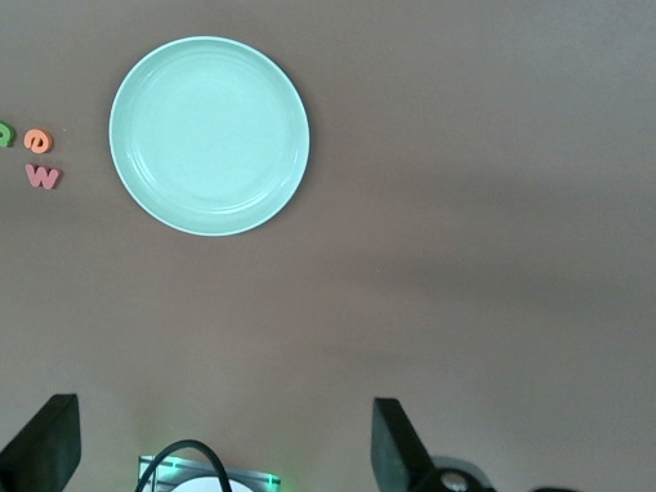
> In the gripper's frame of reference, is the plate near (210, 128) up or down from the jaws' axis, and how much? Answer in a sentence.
Move the gripper 12.0 cm up.
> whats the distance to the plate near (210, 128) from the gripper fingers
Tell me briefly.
38.3 cm.
